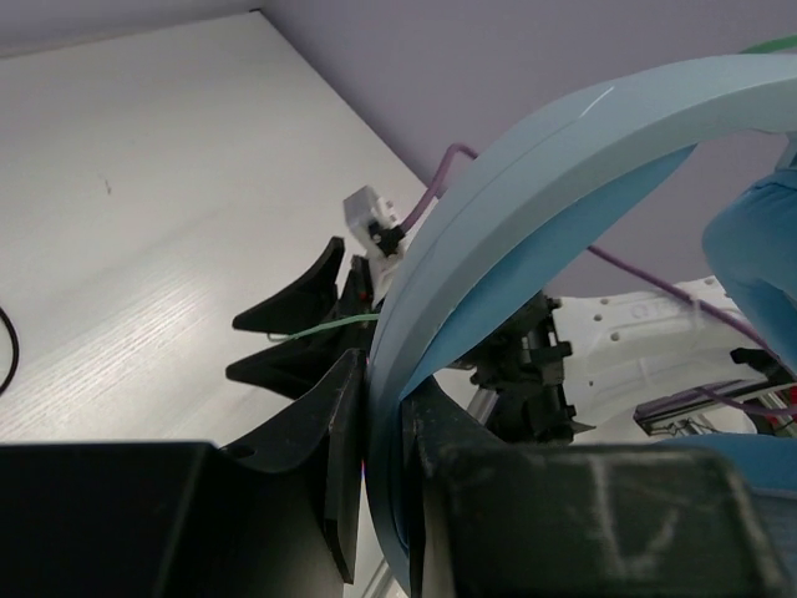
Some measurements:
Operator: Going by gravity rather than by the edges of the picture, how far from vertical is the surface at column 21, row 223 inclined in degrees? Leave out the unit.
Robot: 90
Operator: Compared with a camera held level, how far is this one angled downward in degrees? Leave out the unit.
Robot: 46
